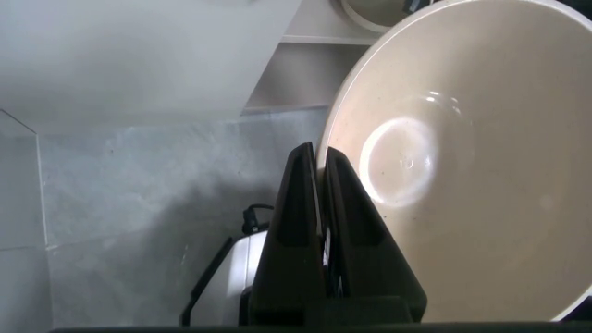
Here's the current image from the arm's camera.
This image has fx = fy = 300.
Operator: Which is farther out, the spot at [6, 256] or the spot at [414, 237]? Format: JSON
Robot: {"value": "spot at [6, 256]"}
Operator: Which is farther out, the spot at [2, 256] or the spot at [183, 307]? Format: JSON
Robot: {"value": "spot at [183, 307]"}
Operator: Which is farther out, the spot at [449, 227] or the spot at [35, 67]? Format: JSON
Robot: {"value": "spot at [35, 67]"}
